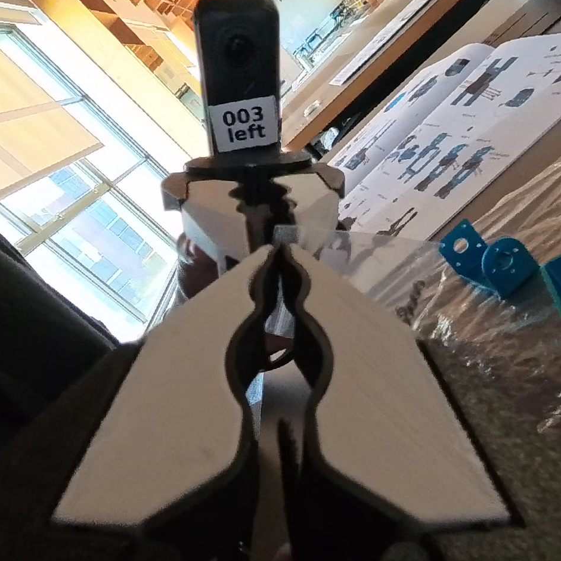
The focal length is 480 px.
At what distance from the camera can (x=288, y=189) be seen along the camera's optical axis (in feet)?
0.725

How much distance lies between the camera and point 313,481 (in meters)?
0.073

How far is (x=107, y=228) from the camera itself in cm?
356.5

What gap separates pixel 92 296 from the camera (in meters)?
2.883

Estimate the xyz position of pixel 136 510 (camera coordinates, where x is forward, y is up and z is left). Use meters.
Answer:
(0.064, -0.031, 0.020)

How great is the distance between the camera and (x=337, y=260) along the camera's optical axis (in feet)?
0.516

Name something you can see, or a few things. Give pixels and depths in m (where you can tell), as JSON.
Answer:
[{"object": "small blue bracket", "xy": [487, 264], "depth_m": 0.225}, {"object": "open manual", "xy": [487, 109], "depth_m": 0.414}, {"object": "bag", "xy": [279, 324]}]

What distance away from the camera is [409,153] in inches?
18.54

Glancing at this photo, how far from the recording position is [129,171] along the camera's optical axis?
4.375 metres

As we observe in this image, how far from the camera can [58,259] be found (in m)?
2.863
